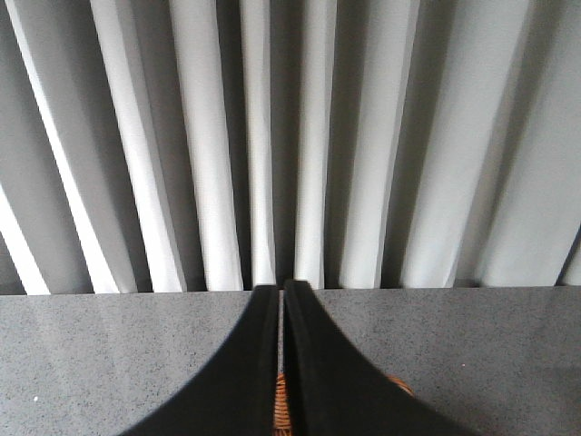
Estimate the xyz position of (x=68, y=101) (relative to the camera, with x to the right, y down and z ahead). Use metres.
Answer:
(-0.285, -0.124, 0.575)

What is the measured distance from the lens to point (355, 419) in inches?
2.39

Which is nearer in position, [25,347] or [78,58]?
[78,58]

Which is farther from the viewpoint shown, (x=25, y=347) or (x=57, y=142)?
(x=25, y=347)

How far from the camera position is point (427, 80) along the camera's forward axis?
1.893 feet

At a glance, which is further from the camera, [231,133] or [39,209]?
[39,209]

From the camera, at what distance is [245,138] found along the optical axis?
0.636 metres

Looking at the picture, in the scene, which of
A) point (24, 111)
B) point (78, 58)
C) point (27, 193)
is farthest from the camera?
point (27, 193)

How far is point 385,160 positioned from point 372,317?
0.841 feet

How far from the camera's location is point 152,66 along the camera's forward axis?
577mm

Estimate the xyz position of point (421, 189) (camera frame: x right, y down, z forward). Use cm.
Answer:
(19.2, -1.3, 65.5)

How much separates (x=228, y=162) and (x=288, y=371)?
21.61 inches

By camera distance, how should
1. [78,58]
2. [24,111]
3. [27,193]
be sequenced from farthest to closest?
[27,193]
[24,111]
[78,58]

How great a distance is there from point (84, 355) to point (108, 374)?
0.055 metres

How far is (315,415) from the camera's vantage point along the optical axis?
0.209ft

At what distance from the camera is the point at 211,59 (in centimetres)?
55.0

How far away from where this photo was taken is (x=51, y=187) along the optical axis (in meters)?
0.679

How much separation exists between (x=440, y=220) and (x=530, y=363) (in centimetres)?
23.0

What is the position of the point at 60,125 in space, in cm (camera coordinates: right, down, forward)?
(-29.7, -9.3, 57.7)

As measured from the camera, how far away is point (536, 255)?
0.701 m

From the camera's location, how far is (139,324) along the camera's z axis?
68.8cm

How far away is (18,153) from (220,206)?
28.7 centimetres

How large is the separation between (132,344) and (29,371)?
0.137 m
